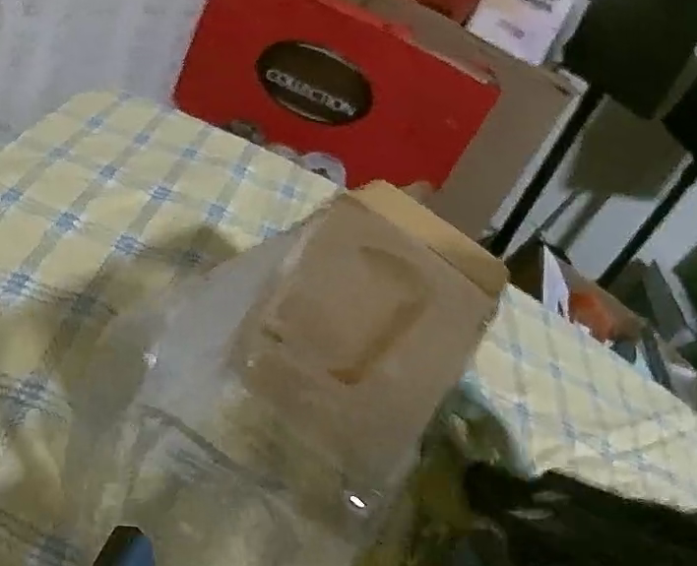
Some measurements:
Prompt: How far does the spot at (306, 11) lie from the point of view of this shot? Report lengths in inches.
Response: about 20.9 in

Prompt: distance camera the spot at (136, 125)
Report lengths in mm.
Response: about 321 mm

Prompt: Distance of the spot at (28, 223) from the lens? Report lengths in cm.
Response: about 22.6 cm

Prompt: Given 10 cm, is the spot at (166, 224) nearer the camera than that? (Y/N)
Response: N

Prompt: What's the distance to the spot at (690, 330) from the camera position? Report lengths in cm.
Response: about 87.0 cm

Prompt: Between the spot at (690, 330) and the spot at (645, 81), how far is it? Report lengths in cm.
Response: about 41.1 cm

